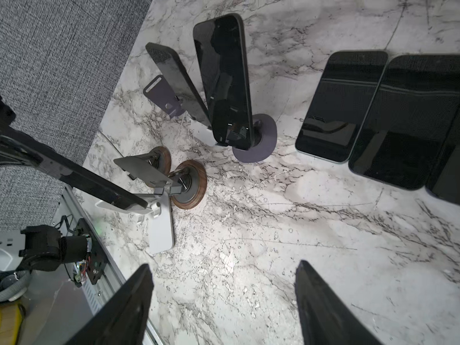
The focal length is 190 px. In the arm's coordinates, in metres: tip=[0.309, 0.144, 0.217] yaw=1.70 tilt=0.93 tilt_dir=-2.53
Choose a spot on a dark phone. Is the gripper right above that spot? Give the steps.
Dark phone: at (425, 82)
Going straight down, the gripper lands at: (294, 248)
Error right in the picture ≈ 0.165 m
Error up in the picture ≈ 0.169 m
Picture right, in the arm's axes = (cos(yaw), sin(yaw)) = (cos(1.70), sin(1.70)) = (-0.129, 0.992)
Picture up, in the arm's axes = (-sin(yaw), cos(yaw)) = (-0.992, -0.129)
Move = error right · picture right + error up · picture up = 0.165 · (-0.129, 0.992) + 0.169 · (-0.992, -0.129) = (-0.189, 0.142) m
Target = tip + move = (0.309, 0.144) + (-0.189, 0.142) = (0.120, 0.286) m
Distance to move = √((-0.189)² + 0.142²) = 0.236 m
Lined up (within 0.02 m)? 0.236 ≥ 0.02, so no
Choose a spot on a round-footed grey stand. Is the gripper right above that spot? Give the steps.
Round-footed grey stand: at (258, 152)
Going straight down, the gripper lands at: (294, 248)
Error right in the picture ≈ -0.041 m
Error up in the picture ≈ 0.138 m
Picture right, in the arm's axes = (cos(yaw), sin(yaw)) = (cos(1.70), sin(1.70)) = (-0.129, 0.992)
Picture up, in the arm's axes = (-sin(yaw), cos(yaw)) = (-0.992, -0.129)
Move = error right · picture right + error up · picture up = -0.041 · (-0.129, 0.992) + 0.138 · (-0.992, -0.129) = (-0.132, -0.058) m
Target = tip + move = (0.309, 0.144) + (-0.132, -0.058) = (0.177, 0.086) m
Distance to move = √((-0.132)² + (-0.058)²) = 0.144 m
Lined up (within 0.02 m)? 0.144 ≥ 0.02, so no
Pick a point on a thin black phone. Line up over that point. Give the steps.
Thin black phone: at (166, 59)
Going straight down, the gripper lands at: (294, 248)
Error right in the picture ≈ -0.103 m
Error up in the picture ≈ 0.221 m
Picture right, in the arm's axes = (cos(yaw), sin(yaw)) = (cos(1.70), sin(1.70)) = (-0.129, 0.992)
Picture up, in the arm's axes = (-sin(yaw), cos(yaw)) = (-0.992, -0.129)
Move = error right · picture right + error up · picture up = -0.103 · (-0.129, 0.992) + 0.221 · (-0.992, -0.129) = (-0.206, -0.131) m
Target = tip + move = (0.309, 0.144) + (-0.206, -0.131) = (0.103, 0.013) m
Distance to move = √((-0.206)² + (-0.131)²) = 0.244 m
Lined up before the move (within 0.02 m)? 0.244 ≥ 0.02, so no
